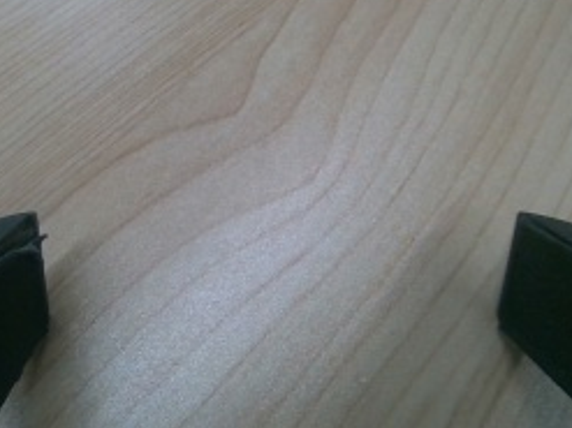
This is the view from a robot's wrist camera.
Q1. Say the depth of pixel x=142, y=54. Give it in m.
A1. 0.124

Q2. Estimate the camera's range to pixel x=244, y=225. Give it in m.
A2. 0.106

Q3. Measure pixel x=186, y=123 to pixel x=369, y=19, straight line. Give it in m.
A3. 0.058

Q4. Is pixel x=72, y=283 further back in the scene than pixel x=184, y=3?
A4. No

Q5. Work out which of pixel x=369, y=19 and pixel x=174, y=278 is closer to the camera.
A5. pixel x=174, y=278

Q6. How far is pixel x=244, y=225 from pixel x=142, y=54? Give it in m.
A6. 0.054

Q7. Report the depth value at pixel x=186, y=123. Give it in m.
A7. 0.116

